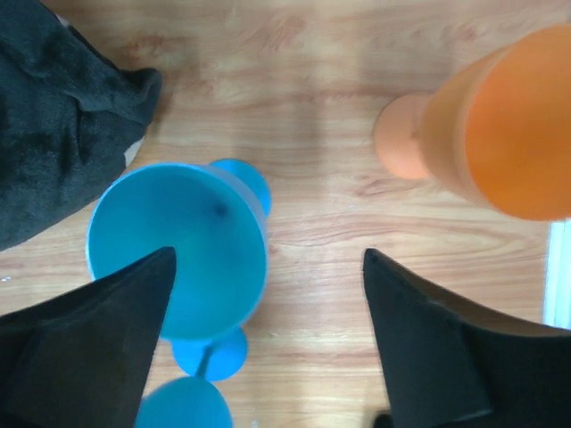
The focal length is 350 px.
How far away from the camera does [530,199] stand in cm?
15.8

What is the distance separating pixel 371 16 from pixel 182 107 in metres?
0.178

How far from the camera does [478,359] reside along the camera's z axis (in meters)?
0.063

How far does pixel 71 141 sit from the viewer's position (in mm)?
223

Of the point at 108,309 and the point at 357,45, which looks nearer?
the point at 108,309

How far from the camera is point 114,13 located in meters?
0.288

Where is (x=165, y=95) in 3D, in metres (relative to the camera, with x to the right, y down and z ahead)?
(-0.102, -0.101, 0.300)

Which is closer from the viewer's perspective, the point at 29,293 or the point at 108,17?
the point at 108,17

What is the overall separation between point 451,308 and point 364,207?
23.9cm

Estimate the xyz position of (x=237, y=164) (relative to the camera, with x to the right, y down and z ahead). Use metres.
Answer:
(-0.040, -0.042, 0.309)

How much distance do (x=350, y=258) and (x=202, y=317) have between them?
18.4cm

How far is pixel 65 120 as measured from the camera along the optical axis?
8.47 inches

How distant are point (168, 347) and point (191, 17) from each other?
306 mm

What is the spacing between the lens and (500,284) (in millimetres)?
332

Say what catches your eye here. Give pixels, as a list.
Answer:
- orange glass (500,134)

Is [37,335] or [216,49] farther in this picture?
[216,49]

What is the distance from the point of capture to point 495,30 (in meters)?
0.290

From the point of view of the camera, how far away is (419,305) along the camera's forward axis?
8.9 cm
